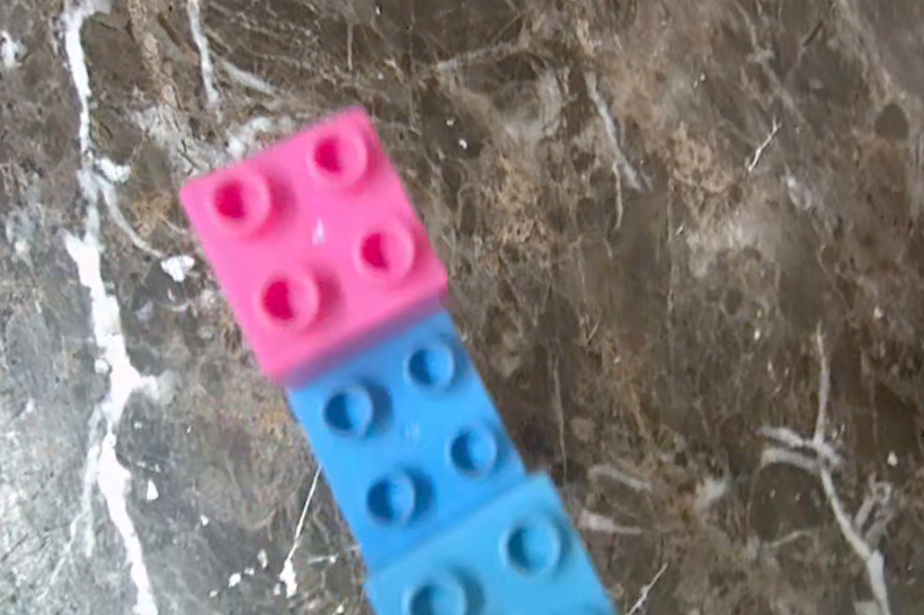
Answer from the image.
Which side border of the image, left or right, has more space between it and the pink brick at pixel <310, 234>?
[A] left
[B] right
[B] right
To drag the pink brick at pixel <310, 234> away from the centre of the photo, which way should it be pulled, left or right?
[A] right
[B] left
[B] left
